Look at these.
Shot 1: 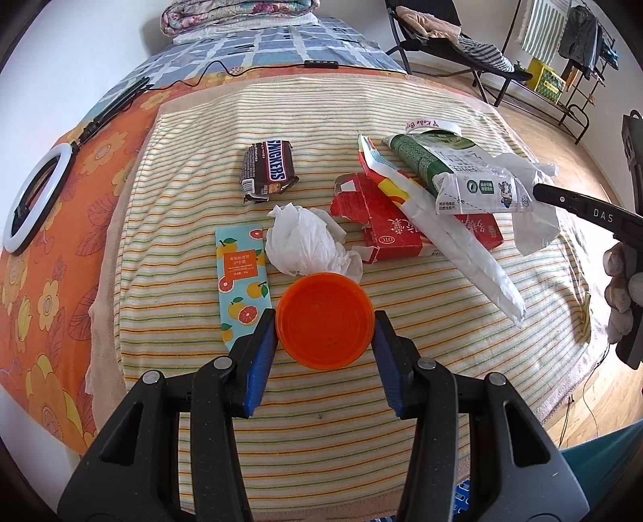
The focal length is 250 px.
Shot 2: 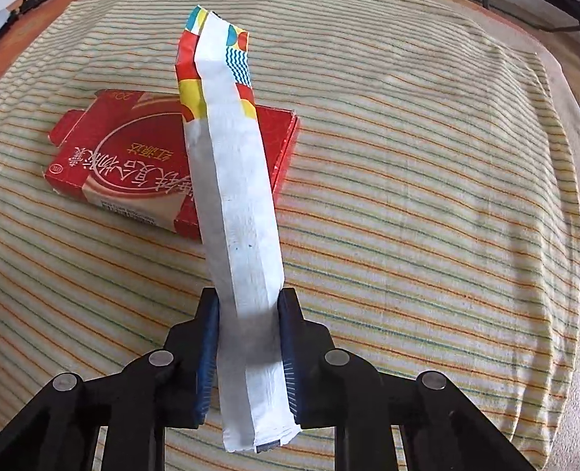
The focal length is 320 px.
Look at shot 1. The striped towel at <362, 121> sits 10.5 inches from the camera.
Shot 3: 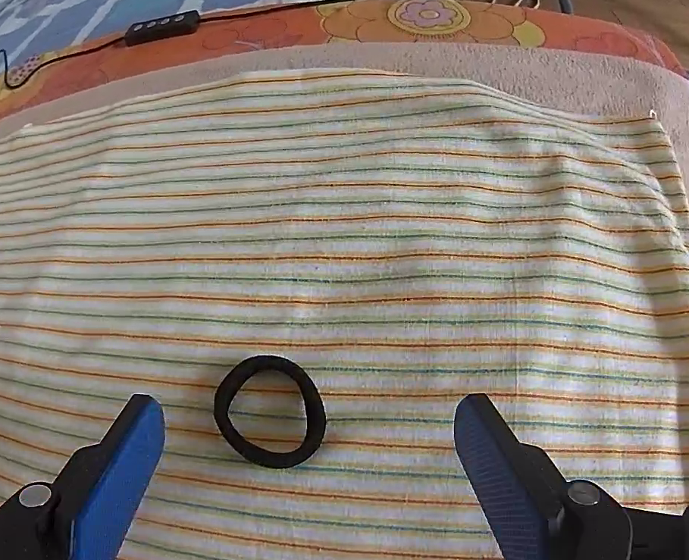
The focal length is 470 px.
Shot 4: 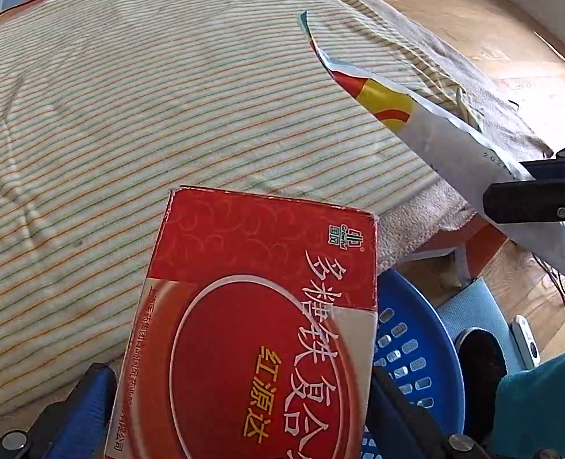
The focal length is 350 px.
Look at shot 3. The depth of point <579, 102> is 8.3 inches.
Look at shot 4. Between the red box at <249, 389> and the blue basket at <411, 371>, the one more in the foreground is the red box.
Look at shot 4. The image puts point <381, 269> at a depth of 8.3 inches.
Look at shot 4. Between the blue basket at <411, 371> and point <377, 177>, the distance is 6.8 inches.
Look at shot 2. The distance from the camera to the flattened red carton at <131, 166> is 5.8 inches.
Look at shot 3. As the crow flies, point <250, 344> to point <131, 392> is 2.0 inches.
